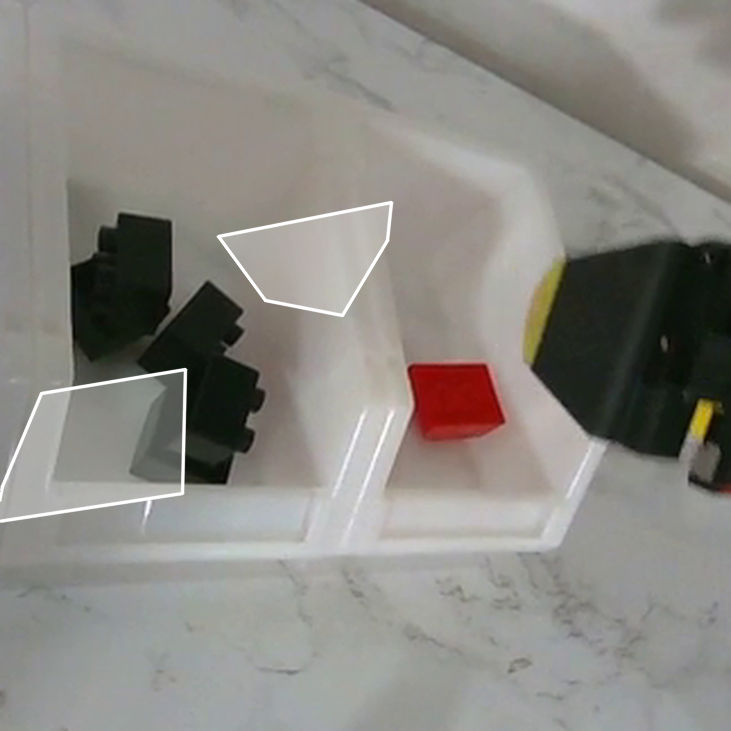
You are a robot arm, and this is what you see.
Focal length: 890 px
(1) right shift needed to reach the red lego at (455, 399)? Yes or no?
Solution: yes
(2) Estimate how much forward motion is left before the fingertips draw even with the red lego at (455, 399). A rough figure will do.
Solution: Close to 0.28 m.
